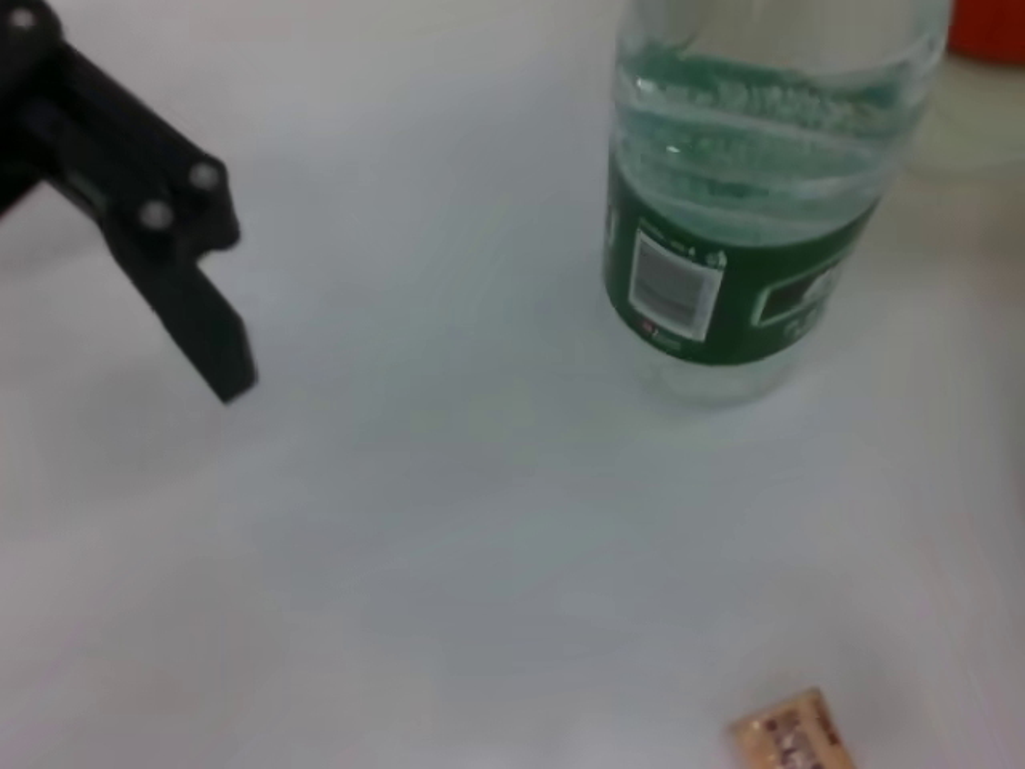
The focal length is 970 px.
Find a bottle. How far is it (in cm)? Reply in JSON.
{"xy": [771, 112], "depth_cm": 16.7}
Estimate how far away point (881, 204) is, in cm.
29.0
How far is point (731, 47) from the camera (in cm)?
16.2
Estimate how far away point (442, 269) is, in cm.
28.5
